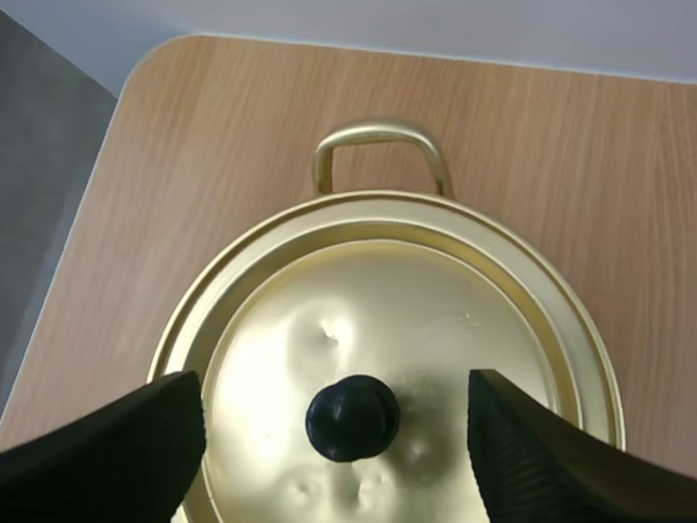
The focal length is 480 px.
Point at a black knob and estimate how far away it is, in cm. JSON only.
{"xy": [352, 419], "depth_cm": 14.3}
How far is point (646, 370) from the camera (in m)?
0.223
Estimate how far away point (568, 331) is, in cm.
16.3
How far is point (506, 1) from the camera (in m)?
0.229
